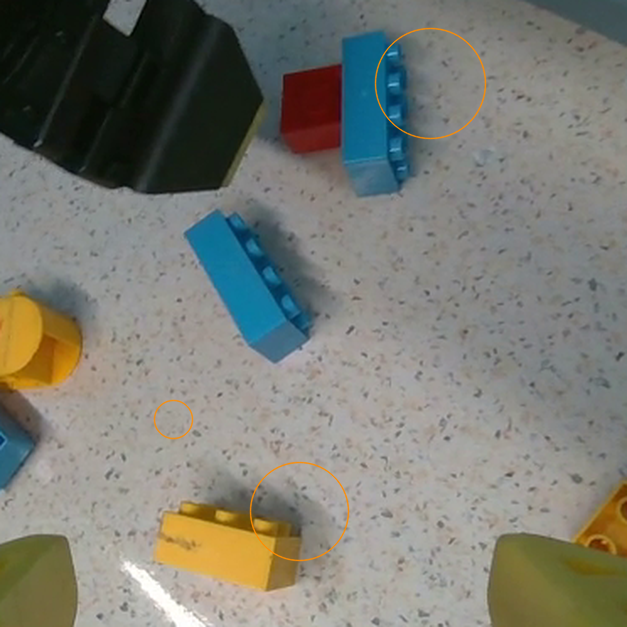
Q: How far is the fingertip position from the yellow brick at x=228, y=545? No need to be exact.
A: about 16 centimeters
